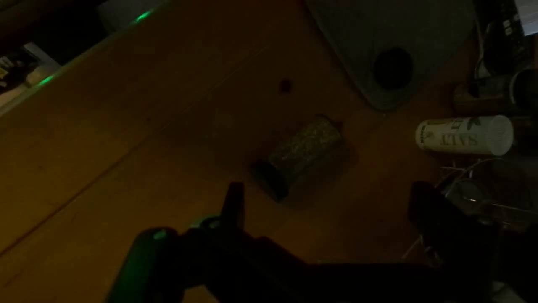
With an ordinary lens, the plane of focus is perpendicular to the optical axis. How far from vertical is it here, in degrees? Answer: Roughly 71 deg.
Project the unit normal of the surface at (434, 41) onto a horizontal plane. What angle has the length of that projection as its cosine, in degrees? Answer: Roughly 87 deg.
